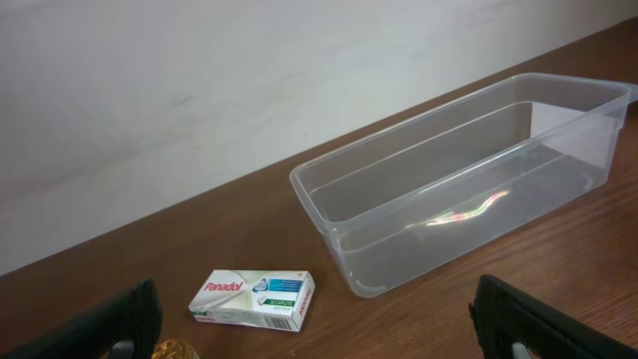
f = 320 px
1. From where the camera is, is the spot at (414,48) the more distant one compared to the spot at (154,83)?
yes
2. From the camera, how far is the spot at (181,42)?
The camera is 51.8 centimetres from the spot at (181,42).
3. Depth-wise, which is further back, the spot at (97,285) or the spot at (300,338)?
The spot at (97,285) is the farther one.
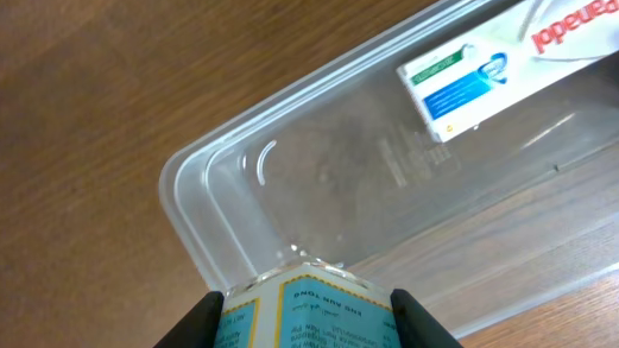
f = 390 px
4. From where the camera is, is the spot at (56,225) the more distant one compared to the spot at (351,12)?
yes
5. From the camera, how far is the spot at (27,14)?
The camera is 26.8 centimetres from the spot at (27,14).
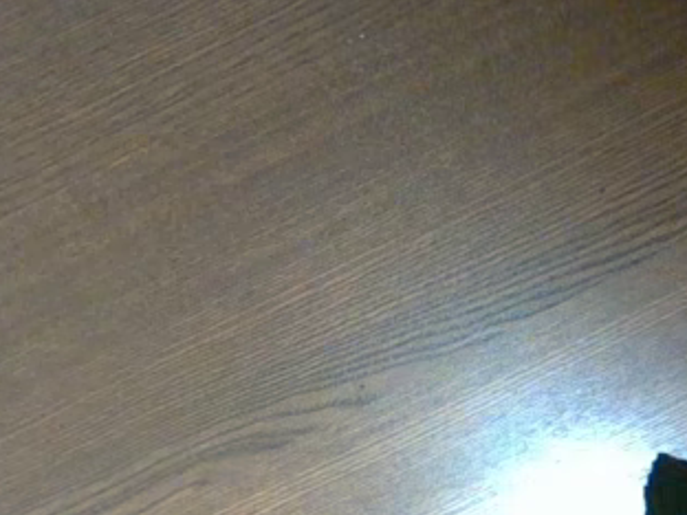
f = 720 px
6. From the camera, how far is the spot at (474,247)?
The camera is 38.3 centimetres from the spot at (474,247).
